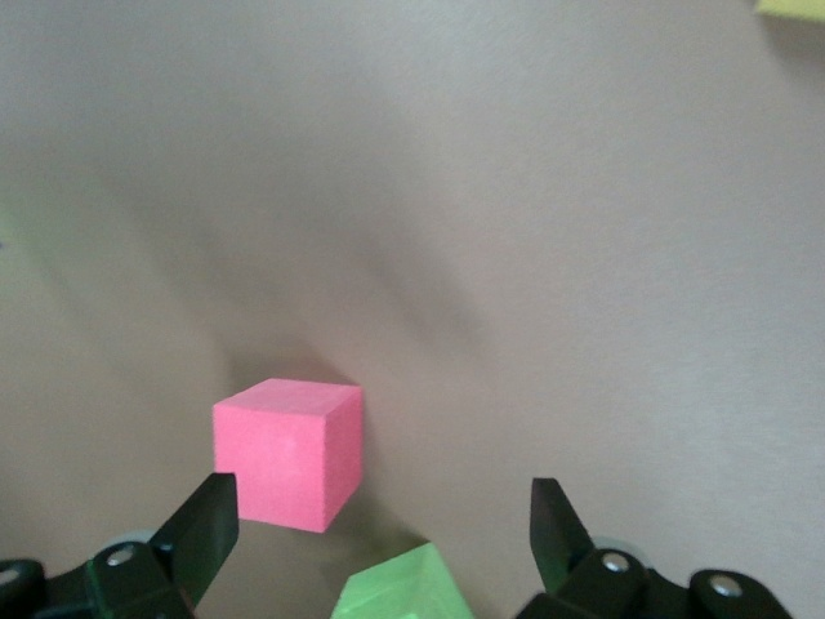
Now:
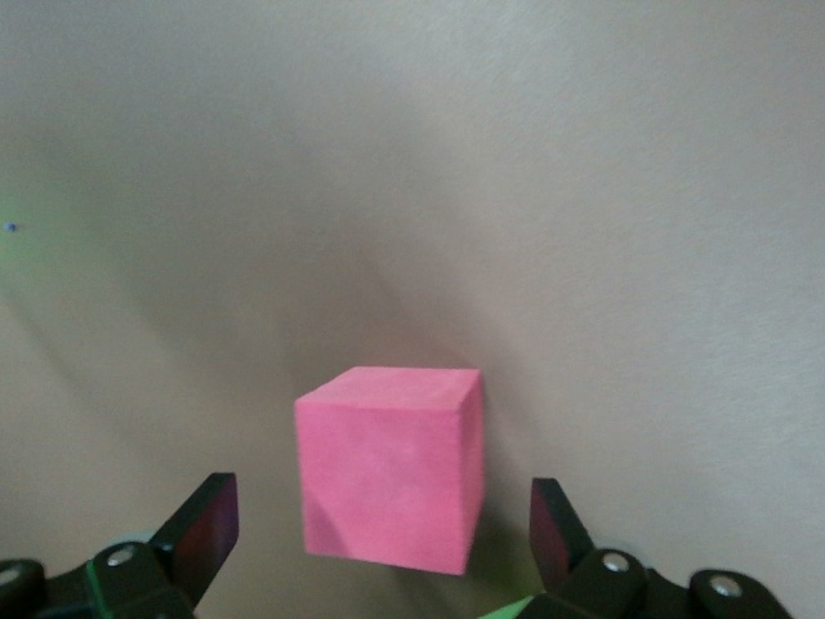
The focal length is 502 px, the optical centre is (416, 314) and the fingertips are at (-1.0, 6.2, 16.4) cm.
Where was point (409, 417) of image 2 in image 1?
[292, 420]
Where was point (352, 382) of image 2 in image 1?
[262, 391]
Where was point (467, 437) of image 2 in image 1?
[335, 437]
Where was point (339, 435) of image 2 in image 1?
[243, 431]
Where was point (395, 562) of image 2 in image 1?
[277, 523]
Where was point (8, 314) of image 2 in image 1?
out of view
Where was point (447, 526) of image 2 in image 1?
[314, 499]
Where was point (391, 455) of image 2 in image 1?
[278, 446]
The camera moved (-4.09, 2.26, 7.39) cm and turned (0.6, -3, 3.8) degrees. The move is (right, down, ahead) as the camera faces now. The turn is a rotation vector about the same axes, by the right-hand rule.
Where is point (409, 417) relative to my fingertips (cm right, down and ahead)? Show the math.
In image 1: (292, 420)
Lens distortion: small
Corrected for the turn = (292, 420) rotated by (-0.6, 3, -3.8) degrees = (327, 431)
Disparity in x = 327 - 409 = -82 px
Pixels from centre = 327 - 416 = -89 px
Depth = (focal length · move right - pixels from centre · move ahead) / disparity = (502 · (-4.09) - (-89) · 7.39) / (-82) = (-2053.18 - (-657.71)) / (-82) = -1395.47 / (-82) = 17.0 cm
Right of the camera = (x - centre x) · depth / focal length = (409 - 416) · 17.0 / 502 = -0.2 cm
Down from the camera = (y - centre y) · depth / focal length = (417 - 314) · 17.0 / 502 = 3.5 cm
Offset = (right, down, depth) - fingertips = (-0.2, 3.5, 17.0) - (-1.0, 6.2, 16.4) = (0.8, -2.7, 0.6) cm
If I closed now, would that point be between the fingertips? no
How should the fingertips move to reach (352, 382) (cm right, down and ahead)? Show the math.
In image 1: (262, 391)
Lens distortion: small
Corrected for the turn = (262, 391) rotated by (-0.6, 3, -3.8) degrees = (296, 404)
Disparity in x = 296 - 352 = -56 px
Pixels from centre = 296 - 416 = -120 px
Depth = (focal length · move right - pixels from centre · move ahead) / disparity = (502 · (-4.09) - (-120) · 7.39) / (-56) = (-2053.18 - (-886.8)) / (-56) = -1166.38 / (-56) = 20.8 cm
Right of the camera = (x - centre x) · depth / focal length = (352 - 416) · 20.8 / 502 = -2.7 cm
Down from the camera = (y - centre y) · depth / focal length = (382 - 314) · 20.8 / 502 = 2.8 cm
Offset = (right, down, depth) - fingertips = (-2.7, 2.8, 20.8) - (-1.0, 6.2, 16.4) = (-1.7, -3.4, 4.4) cm
If I closed now, would that point be between the fingertips? no
